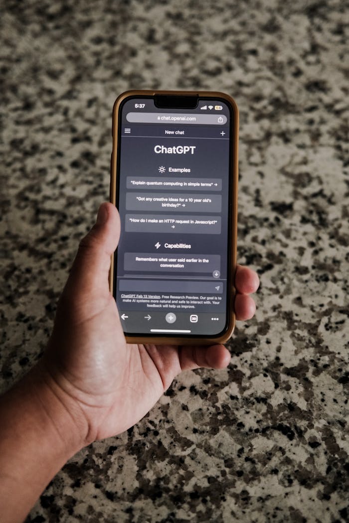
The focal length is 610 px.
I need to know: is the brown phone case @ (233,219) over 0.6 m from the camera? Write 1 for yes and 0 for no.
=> 0
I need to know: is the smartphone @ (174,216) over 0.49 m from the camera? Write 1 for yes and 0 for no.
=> 0
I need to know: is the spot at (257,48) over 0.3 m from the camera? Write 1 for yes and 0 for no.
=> 1
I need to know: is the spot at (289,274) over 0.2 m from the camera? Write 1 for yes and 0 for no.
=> 1
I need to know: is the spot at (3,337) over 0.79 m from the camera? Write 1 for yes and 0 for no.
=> 0
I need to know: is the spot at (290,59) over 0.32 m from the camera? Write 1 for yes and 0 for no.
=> 1
